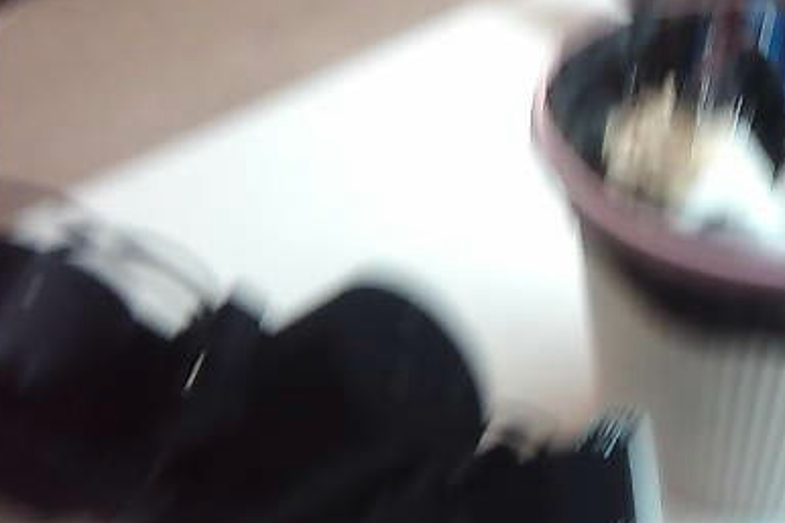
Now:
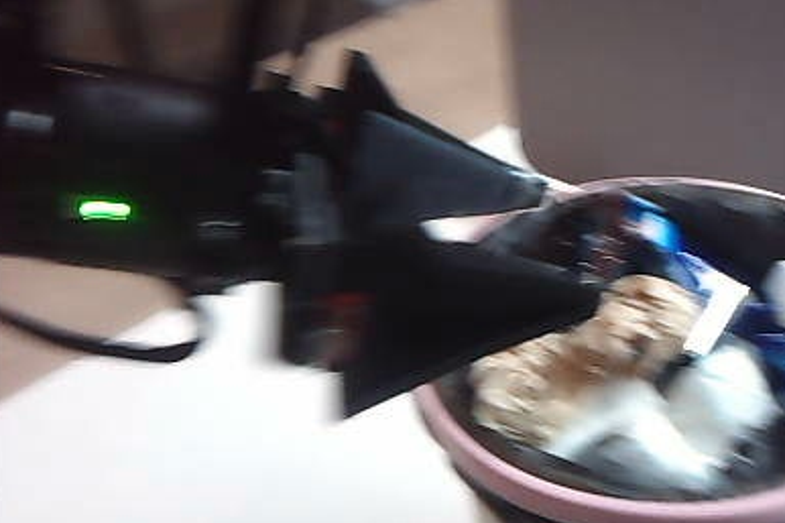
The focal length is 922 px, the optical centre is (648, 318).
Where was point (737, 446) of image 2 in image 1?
out of view
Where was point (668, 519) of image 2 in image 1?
[774, 280]
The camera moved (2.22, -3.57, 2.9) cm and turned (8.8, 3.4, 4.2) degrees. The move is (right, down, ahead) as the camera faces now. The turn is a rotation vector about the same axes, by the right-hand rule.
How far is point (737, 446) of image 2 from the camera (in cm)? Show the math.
In image 1: out of view, so can't triangulate
Depth ~ 41.0 cm
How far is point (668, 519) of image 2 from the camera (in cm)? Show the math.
In image 1: (774, 280)
Lens distortion: small
Corrected for the turn = (774, 280) rotated by (-8.8, -3.4, -4.2) degrees = (721, 415)
Shift in y = 415 - 519 = -104 px
Pixels from centre = 415 - 318 = 97 px
Depth = (focal length * move down - pixels from centre * move ahead) / shift = (922 * (-3.57) - 97 * 2.9) / (-104) = (-3291.54 - 281.3) / (-104) = -3572.84 / (-104) = 34.4 cm
